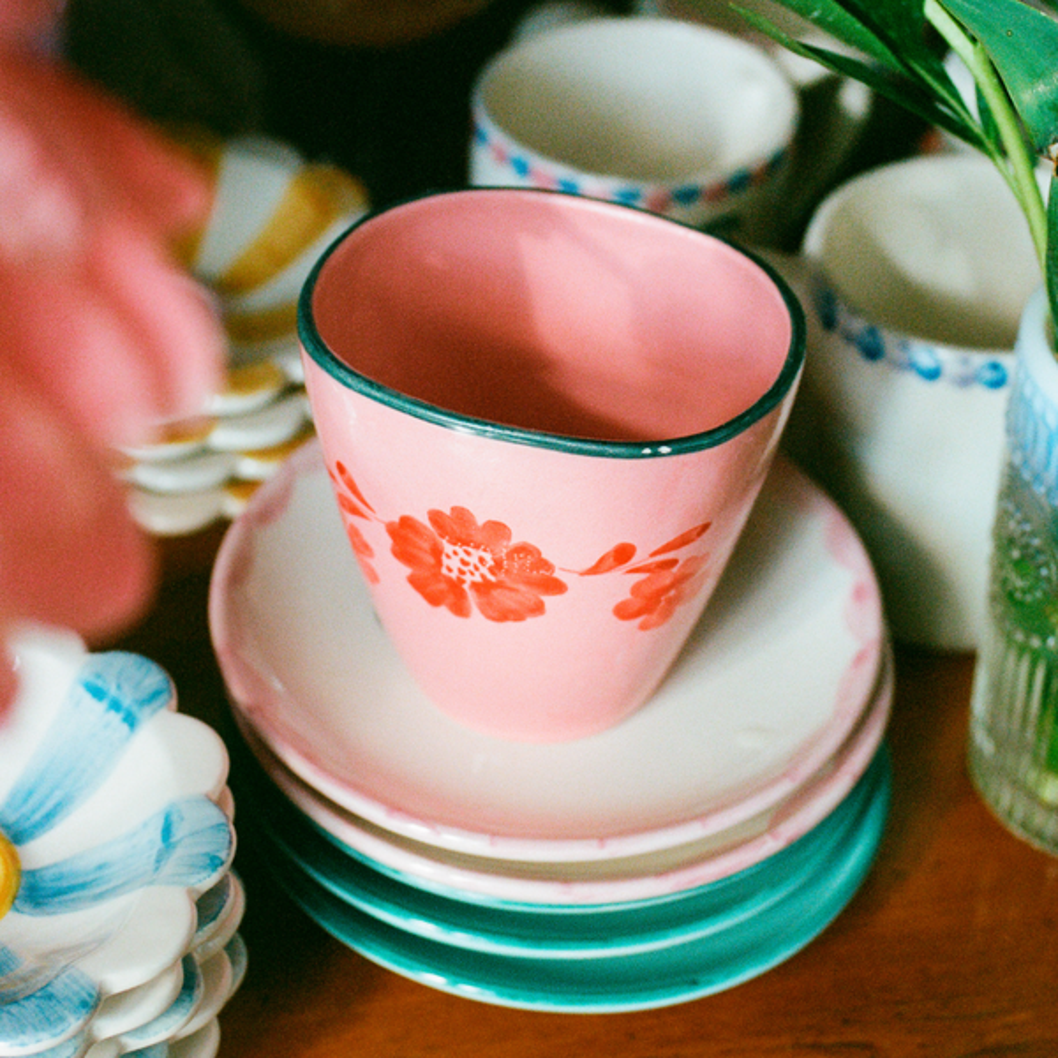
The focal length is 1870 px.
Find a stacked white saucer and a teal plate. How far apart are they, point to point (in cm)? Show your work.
Stacked white saucer: pixel (581, 815), depth ≈ 31.8 cm
Teal plate: pixel (559, 919), depth ≈ 31.1 cm
Gap in the image plane ≈ 1.7 cm
Depth gap = 31.8 − 31.1 = 0.7 cm
Distance = √(gap in the image plane² + depth gap²) = √(1.7² + 0.7²) = 1.8 cm
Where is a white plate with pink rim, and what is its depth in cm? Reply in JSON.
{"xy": [549, 792], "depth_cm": 32.4}
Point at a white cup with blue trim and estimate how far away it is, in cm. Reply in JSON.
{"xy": [916, 376], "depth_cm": 35.8}
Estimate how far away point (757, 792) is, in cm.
31.4
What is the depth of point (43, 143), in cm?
17.7
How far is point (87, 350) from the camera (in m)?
0.174
